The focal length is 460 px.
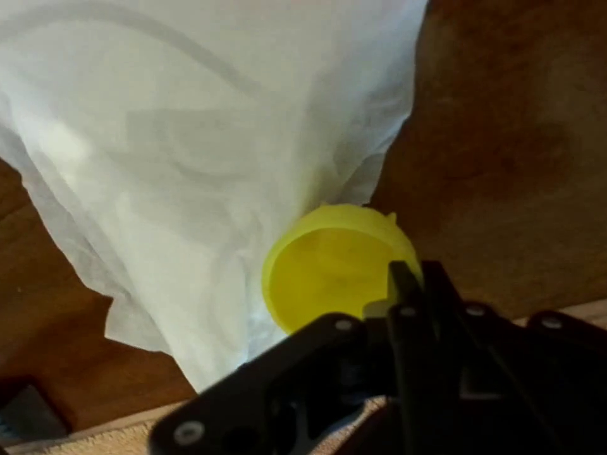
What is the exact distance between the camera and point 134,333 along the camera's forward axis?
26.3cm

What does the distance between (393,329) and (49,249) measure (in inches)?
8.37

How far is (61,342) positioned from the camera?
294 mm

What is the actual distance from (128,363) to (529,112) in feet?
0.838

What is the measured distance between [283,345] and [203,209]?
0.077m

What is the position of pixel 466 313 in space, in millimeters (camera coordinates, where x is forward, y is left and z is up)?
(124, -45, -24)

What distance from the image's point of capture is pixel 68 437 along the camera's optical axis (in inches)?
13.22

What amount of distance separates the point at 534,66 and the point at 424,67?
3.7 cm

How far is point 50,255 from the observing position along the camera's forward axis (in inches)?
10.23

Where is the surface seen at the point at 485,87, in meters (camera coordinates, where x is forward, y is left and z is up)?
(0.163, -0.065, 0.050)

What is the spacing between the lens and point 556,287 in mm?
190

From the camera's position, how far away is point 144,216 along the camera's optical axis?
0.588 feet

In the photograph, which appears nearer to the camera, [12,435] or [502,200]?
[502,200]

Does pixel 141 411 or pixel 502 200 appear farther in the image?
pixel 141 411

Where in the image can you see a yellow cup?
(325, 271)

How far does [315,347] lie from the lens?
0.110 m

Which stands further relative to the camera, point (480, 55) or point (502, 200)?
point (502, 200)

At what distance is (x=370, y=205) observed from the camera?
0.196 metres
